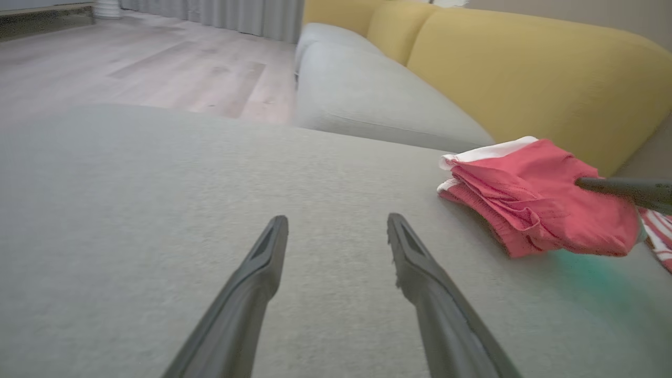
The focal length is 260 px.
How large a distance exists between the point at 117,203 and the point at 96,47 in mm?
2213

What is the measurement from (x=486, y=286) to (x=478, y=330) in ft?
0.631

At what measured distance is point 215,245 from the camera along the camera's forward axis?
195 millimetres

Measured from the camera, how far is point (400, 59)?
5.229 feet

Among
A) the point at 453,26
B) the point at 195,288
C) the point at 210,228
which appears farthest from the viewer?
the point at 453,26

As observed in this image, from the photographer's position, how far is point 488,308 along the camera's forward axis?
0.671ft

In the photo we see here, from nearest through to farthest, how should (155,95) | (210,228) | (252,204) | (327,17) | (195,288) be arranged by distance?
(195,288)
(210,228)
(252,204)
(155,95)
(327,17)

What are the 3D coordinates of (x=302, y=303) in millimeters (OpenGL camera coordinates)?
(-23, -71, -176)

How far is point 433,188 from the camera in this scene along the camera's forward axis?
12.85 inches

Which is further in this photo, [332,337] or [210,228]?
[210,228]

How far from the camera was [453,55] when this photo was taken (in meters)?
1.080

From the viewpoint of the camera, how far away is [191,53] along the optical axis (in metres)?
1.920

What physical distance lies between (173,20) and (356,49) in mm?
2769

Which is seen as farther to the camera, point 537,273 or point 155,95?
point 155,95

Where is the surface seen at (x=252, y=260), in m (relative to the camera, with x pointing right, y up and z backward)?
(-0.026, -0.019, -0.079)

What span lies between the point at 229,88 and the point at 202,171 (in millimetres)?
1500

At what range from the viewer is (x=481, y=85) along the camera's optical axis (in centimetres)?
89.4

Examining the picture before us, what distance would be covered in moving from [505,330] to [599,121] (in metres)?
0.714

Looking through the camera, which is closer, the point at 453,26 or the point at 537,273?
the point at 537,273

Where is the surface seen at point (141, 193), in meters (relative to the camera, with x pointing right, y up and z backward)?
(-0.170, 0.006, -0.220)

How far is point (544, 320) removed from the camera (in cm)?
20.8

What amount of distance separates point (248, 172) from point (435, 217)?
0.207m

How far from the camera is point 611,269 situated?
0.928ft
